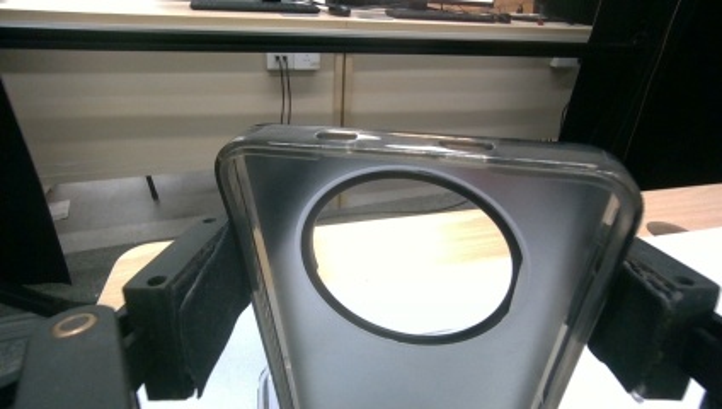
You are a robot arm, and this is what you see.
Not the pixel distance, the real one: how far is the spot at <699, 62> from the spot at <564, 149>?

1.535 meters.

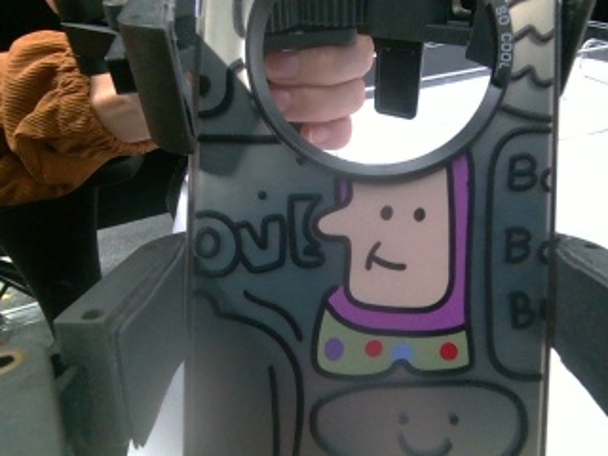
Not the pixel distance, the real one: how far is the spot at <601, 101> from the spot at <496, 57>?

0.344 meters.

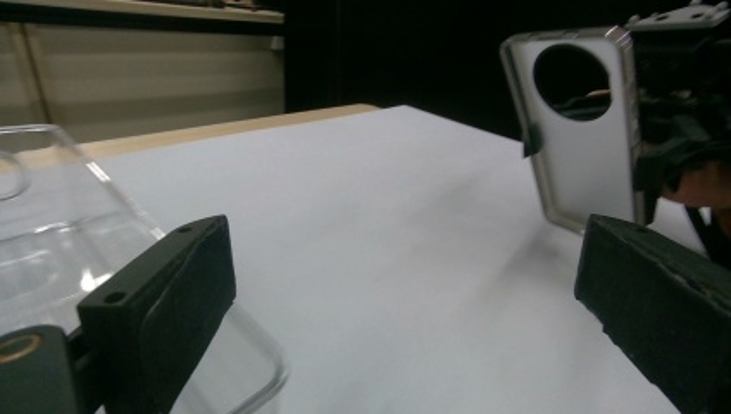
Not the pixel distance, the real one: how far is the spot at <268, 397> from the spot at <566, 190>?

0.268 meters.

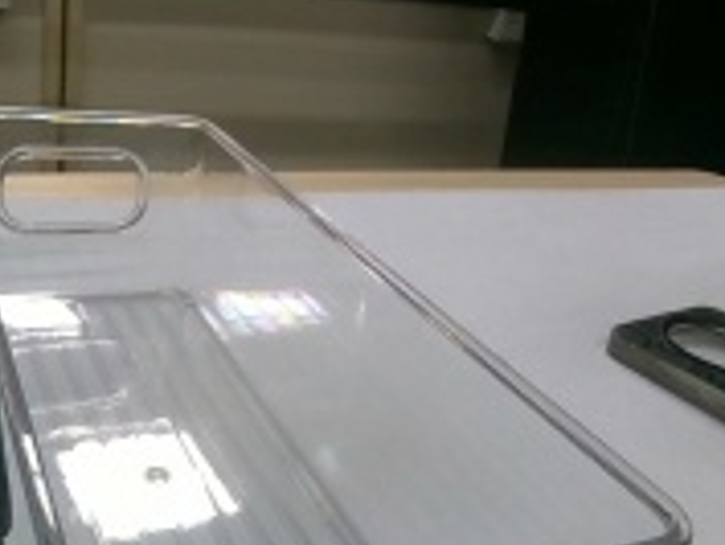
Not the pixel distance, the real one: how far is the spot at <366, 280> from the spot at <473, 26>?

1.760 meters.

